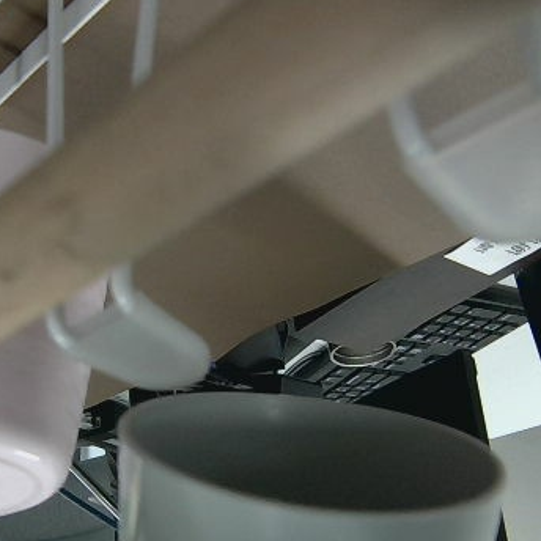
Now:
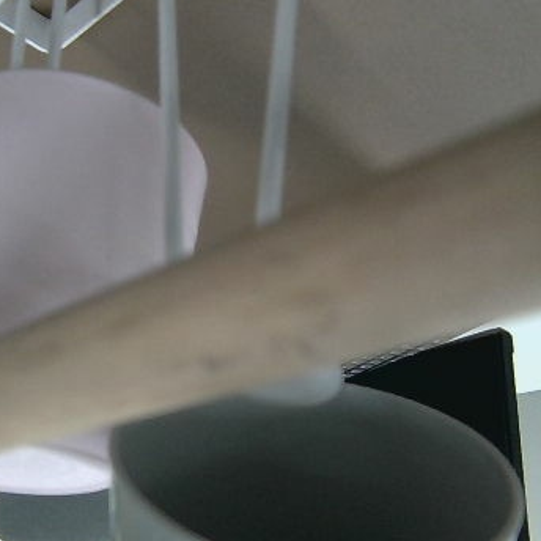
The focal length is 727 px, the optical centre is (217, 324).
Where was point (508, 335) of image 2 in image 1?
[469, 358]
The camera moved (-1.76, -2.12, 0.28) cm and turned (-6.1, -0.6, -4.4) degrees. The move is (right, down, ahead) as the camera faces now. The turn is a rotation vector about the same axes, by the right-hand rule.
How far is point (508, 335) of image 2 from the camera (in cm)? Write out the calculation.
Same point in image 1: (469, 358)
Lens distortion: small
With the camera's turn undone = (469, 358) rotated by (6.1, 0.6, 4.4) degrees = (477, 300)
Parallax in y = 300 - 335 = -35 px
Pixels from centre = 300 - 324 = -24 px
Depth = (focal length × move down - pixels from centre × move ahead) / parallax = (727 × (-2.12) - (-24) × 0.28) / (-35) = (-1541.24 - (-6.72)) / (-35) = -1534.52 / (-35) = 43.8 cm
